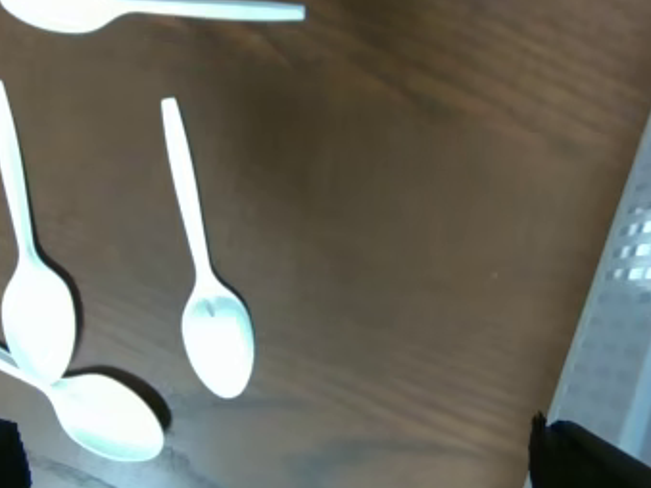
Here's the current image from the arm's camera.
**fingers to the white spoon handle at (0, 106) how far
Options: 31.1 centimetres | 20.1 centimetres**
31.1 centimetres

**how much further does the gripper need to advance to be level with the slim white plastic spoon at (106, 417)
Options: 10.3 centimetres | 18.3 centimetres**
18.3 centimetres

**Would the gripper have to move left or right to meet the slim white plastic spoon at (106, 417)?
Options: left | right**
left

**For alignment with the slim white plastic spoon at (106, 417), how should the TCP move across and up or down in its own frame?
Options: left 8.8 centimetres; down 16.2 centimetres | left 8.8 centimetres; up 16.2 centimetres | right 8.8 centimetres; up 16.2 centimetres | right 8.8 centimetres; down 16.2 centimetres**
left 8.8 centimetres; down 16.2 centimetres

